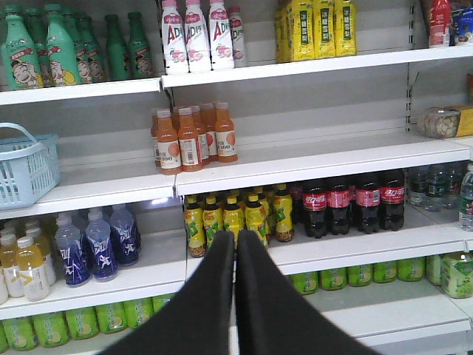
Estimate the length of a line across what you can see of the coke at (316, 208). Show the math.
Physical size ≈ 6.8 cm
Edge pixels: (305, 209), (325, 208)
Size in the image = √((325 − 305)² + (209 − 208)²) = 20 px
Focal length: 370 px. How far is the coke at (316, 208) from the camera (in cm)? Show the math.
Distance = focal length × physical size / size in the image = 370 × 6.8 / 20 = 125.8 cm
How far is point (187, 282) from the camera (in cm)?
8.3
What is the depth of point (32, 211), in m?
0.975
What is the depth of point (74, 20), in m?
1.011
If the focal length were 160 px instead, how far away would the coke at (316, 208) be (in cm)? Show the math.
Distance = focal length × physical size / size in the image = 160 × 6.8 / 20 = 54.4 cm
